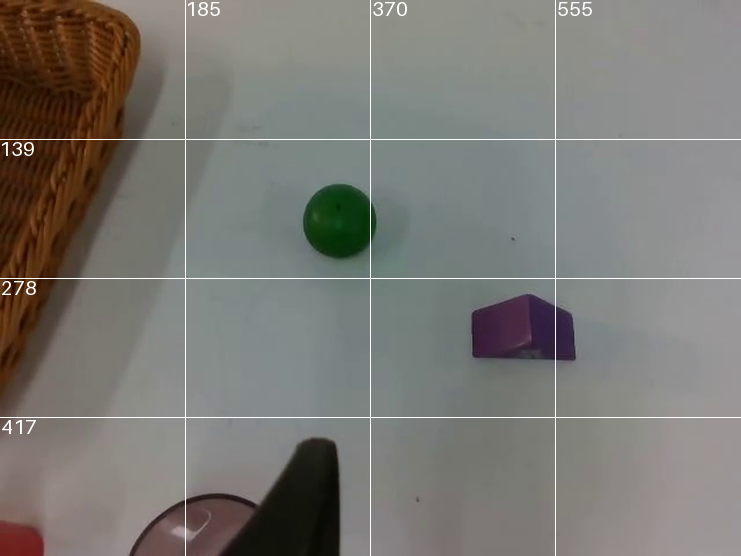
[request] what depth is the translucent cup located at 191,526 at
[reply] Approx. 29.7 centimeters
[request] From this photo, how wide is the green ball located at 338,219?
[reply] Approx. 4.4 centimeters
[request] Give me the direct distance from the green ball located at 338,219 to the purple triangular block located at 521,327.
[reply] Approx. 12.2 centimeters
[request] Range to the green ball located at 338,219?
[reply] Approx. 41.4 centimeters
